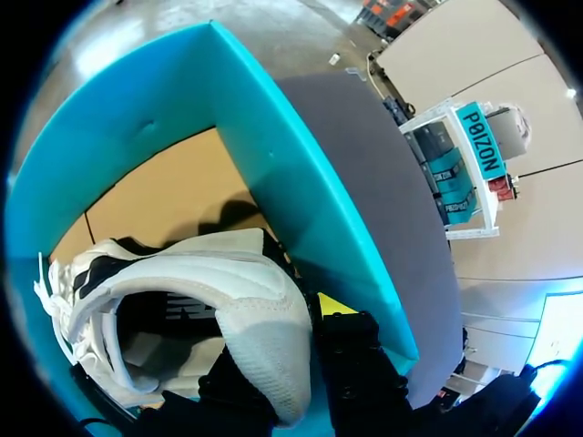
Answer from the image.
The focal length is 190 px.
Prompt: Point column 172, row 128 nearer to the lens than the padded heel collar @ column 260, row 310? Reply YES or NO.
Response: NO.

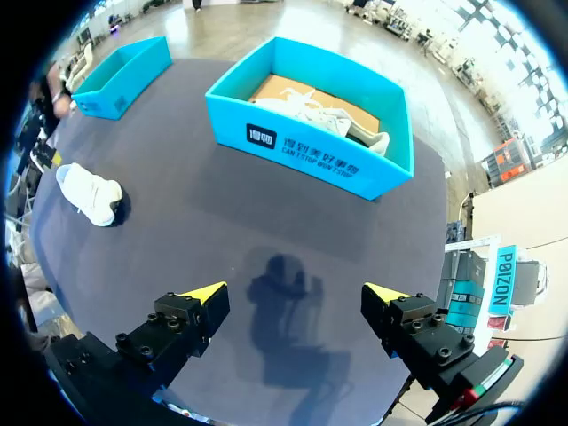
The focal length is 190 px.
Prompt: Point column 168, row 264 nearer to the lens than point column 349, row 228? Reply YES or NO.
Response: YES.

